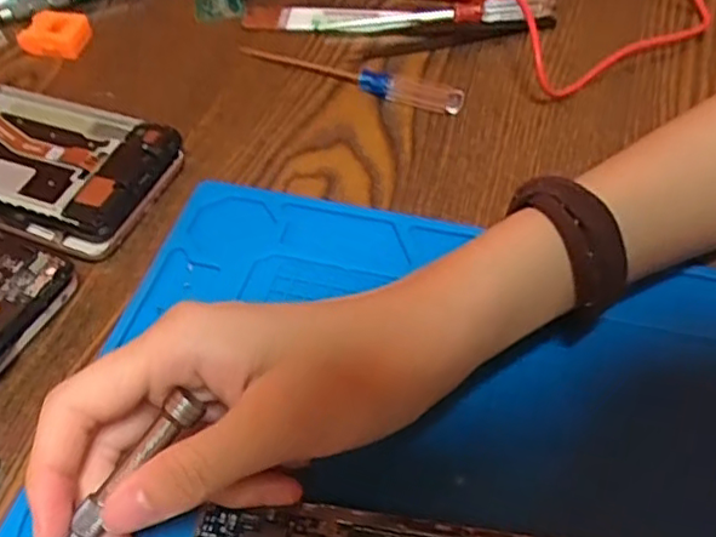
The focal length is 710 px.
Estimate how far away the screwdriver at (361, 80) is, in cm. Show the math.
Edges: (243, 52), (463, 104)
True span parallel to the image plane ≈ 11.5 cm
Span in the image = √((463 − 243)² + (104 − 52)²) = 226 px
Depth = focal length × true span ÷ span in the image = 710 × 11.5 ÷ 226 = 36.1 cm
